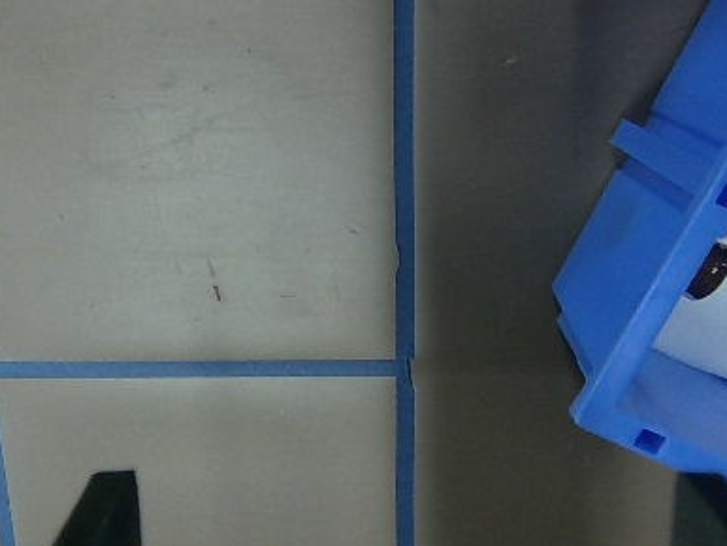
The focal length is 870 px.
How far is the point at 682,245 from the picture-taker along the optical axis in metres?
0.32

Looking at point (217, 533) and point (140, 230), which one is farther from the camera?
point (217, 533)

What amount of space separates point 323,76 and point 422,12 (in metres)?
0.06

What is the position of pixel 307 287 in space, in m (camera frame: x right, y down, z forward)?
(-0.030, 0.008, 0.472)

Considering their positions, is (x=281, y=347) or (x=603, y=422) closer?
(x=603, y=422)

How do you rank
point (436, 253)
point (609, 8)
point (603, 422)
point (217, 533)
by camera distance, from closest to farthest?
point (603, 422)
point (609, 8)
point (436, 253)
point (217, 533)

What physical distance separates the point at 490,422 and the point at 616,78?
0.647 feet

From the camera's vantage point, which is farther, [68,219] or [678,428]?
[68,219]

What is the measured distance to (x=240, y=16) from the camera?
427mm

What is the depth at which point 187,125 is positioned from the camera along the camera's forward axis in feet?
1.46

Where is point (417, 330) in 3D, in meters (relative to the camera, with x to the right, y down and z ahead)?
(0.029, 0.031, 0.478)

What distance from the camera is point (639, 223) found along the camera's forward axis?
1.259ft

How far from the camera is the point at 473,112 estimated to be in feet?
1.44

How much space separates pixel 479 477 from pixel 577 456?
0.06 metres

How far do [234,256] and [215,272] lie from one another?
0.045 feet

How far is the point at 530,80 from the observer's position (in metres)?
0.43

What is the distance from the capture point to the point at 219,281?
0.47m

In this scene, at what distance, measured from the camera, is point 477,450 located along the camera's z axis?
0.50 meters

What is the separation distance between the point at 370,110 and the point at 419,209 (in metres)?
0.06

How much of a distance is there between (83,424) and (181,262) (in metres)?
0.12

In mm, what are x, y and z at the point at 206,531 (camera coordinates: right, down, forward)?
(-93, 153, 524)

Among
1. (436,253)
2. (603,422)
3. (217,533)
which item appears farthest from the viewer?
(217,533)

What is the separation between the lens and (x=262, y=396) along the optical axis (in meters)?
0.49
